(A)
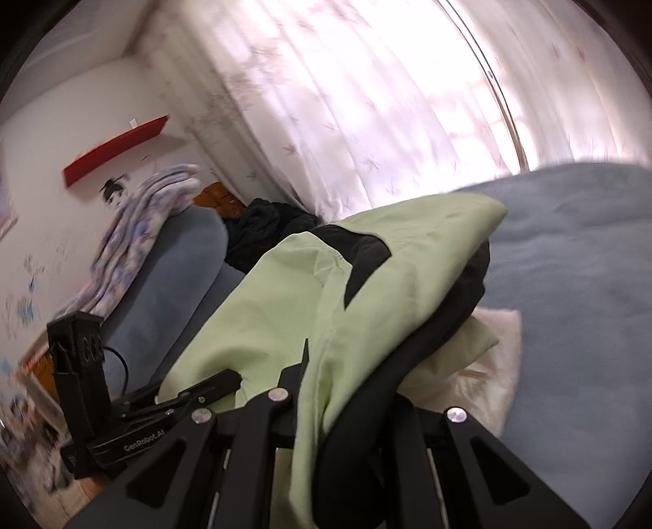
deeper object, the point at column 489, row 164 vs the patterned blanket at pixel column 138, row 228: The point at column 489, row 164.
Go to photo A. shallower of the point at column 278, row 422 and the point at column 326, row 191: The point at column 278, row 422.
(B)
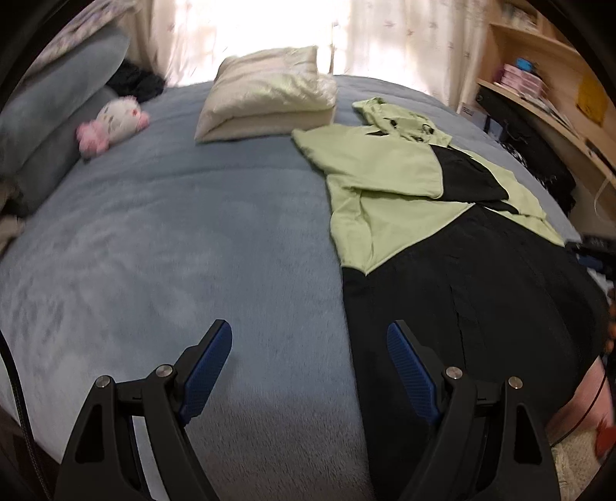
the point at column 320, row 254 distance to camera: 227 mm.
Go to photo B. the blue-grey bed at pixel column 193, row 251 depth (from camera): 221 mm.
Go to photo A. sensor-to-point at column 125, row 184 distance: 932 mm.
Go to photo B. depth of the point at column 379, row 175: 319 mm.
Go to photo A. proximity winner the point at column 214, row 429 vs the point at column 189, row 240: The point at column 214, row 429.
